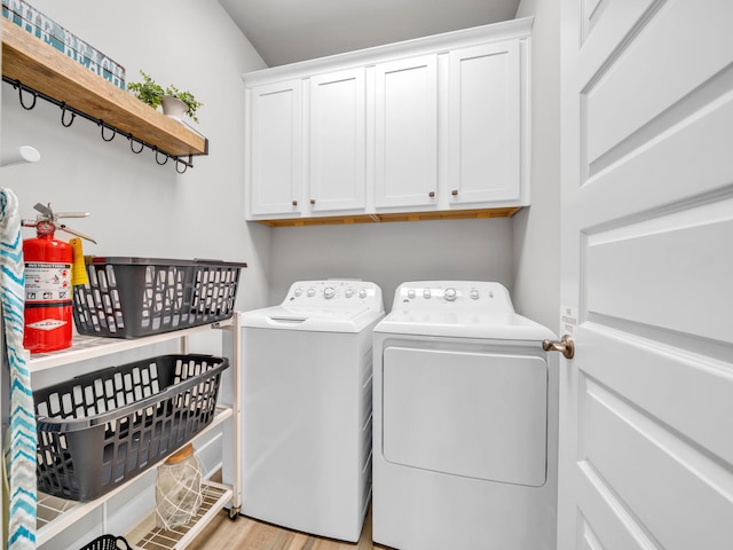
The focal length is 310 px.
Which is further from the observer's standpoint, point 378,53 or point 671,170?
point 378,53

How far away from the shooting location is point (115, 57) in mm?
1261

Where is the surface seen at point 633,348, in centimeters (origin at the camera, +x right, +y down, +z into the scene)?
(52, 14, 60)

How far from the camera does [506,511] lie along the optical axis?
119 centimetres

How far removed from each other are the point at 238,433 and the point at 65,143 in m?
1.35

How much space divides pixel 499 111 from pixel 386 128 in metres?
0.64

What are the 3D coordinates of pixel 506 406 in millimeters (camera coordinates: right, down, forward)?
(539, 504, 1184)

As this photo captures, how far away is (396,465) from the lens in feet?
4.28

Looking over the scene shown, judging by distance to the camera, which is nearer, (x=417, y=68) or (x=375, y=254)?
(x=417, y=68)

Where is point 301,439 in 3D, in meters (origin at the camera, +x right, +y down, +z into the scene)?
(-0.29, 0.74, 1.39)

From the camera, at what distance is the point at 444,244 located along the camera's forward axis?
7.10 ft

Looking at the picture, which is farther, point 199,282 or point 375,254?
point 375,254

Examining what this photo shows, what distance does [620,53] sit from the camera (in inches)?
25.9

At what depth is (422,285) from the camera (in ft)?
6.18

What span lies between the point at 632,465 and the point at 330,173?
1.88m

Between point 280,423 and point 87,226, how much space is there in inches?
44.0

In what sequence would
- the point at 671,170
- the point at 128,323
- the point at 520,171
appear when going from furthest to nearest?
the point at 520,171 > the point at 128,323 > the point at 671,170

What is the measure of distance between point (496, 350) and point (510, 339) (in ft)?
0.22

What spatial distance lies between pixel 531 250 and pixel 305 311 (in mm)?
1284

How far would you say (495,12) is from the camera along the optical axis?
74.5 inches

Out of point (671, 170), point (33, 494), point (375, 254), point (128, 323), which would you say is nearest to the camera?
point (671, 170)

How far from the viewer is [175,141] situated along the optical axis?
1354mm

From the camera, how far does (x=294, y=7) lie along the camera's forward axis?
6.05 ft
